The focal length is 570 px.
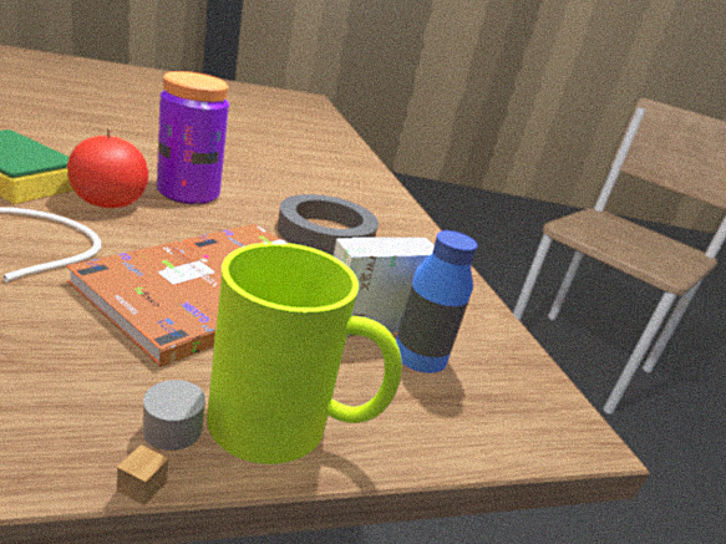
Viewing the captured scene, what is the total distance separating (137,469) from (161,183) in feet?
1.31

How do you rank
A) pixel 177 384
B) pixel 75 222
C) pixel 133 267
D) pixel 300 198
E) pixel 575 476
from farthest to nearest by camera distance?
pixel 300 198 > pixel 75 222 > pixel 133 267 > pixel 575 476 > pixel 177 384

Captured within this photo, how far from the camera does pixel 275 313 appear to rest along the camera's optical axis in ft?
0.94

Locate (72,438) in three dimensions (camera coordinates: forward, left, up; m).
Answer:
(0.321, 0.164, -0.094)

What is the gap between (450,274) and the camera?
1.355 feet

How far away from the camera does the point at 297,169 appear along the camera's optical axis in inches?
31.91

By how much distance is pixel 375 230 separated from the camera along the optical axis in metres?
0.62

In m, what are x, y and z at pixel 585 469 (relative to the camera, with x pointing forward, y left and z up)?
(0.388, -0.151, -0.134)

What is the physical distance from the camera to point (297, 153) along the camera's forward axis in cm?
87.7

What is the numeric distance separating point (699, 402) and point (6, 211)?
82.05 inches

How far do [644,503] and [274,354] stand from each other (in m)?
1.49

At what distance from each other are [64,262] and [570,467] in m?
0.42

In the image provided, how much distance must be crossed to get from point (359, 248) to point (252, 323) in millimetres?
166

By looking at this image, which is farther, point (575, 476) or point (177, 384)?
point (575, 476)

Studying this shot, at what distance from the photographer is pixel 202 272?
482 millimetres

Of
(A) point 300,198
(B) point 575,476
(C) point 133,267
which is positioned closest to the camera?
(B) point 575,476

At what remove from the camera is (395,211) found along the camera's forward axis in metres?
0.75

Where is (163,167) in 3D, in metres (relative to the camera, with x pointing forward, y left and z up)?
(0.613, 0.213, 0.112)

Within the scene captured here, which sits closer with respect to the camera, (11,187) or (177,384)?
(177,384)

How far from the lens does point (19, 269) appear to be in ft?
1.50

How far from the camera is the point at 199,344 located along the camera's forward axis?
40.8cm

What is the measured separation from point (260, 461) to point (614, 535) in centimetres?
130.3

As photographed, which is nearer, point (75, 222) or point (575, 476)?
point (575, 476)
